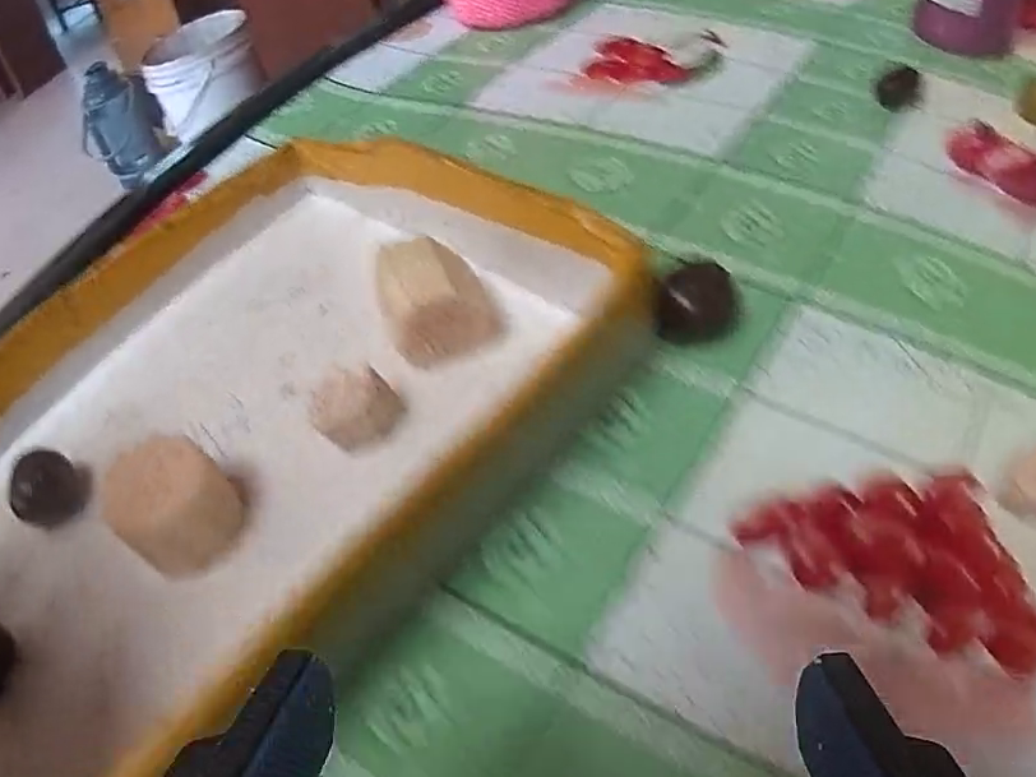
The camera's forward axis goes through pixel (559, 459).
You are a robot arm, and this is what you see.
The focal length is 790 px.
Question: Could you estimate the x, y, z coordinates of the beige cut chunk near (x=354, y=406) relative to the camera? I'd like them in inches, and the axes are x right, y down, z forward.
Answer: (-2.3, -0.6, 8.7)

